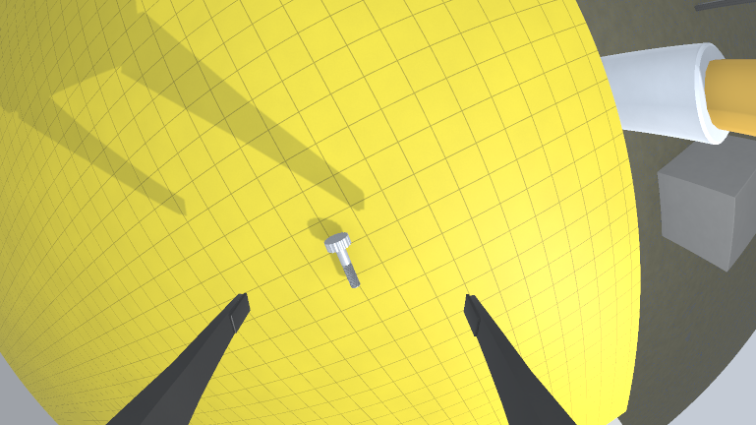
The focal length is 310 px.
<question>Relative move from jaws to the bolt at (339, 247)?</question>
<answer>1.0 centimetres to the left, 1.4 centimetres up and 3.6 centimetres forward, gripper frame.</answer>
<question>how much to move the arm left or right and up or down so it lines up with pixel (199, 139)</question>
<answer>Go 9.4 centimetres to the left and 7.4 centimetres up.</answer>
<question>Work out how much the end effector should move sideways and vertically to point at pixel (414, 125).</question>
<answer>It needs 3.0 centimetres to the right and 7.8 centimetres up.</answer>
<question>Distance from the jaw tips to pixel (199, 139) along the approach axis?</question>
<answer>I'd say 4.7 centimetres.</answer>
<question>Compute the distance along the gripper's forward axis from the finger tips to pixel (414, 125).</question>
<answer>Roughly 5.0 centimetres ahead of the tips.</answer>
